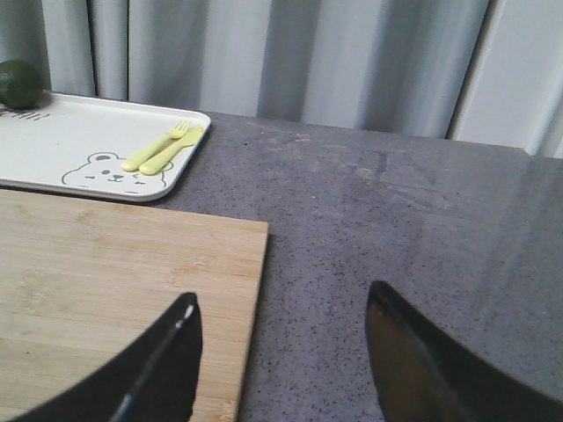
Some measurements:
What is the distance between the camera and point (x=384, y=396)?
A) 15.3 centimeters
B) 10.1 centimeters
B
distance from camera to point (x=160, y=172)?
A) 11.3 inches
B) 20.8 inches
B
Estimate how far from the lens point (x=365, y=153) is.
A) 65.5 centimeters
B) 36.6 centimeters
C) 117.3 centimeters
A
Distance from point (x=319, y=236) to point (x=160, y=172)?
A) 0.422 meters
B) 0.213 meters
B
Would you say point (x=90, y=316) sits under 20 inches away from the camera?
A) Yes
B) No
A
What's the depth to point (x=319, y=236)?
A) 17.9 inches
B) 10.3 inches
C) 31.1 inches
A
